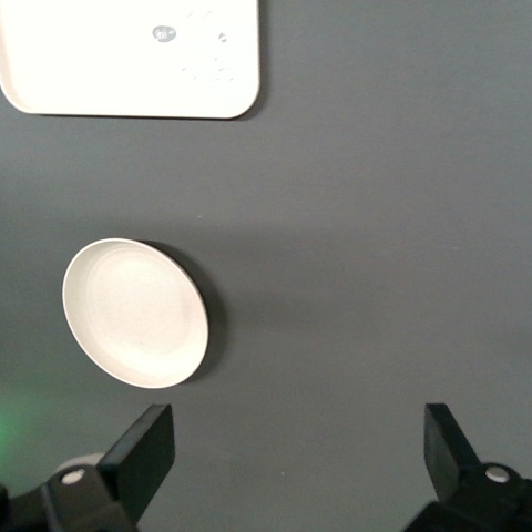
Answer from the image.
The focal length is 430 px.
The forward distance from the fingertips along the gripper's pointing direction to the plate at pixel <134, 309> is 14.8 inches.
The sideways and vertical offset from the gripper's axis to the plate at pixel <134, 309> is 8.6 inches left and 1.5 inches down.
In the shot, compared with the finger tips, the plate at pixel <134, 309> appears higher.
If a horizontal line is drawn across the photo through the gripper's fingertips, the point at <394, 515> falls below it.
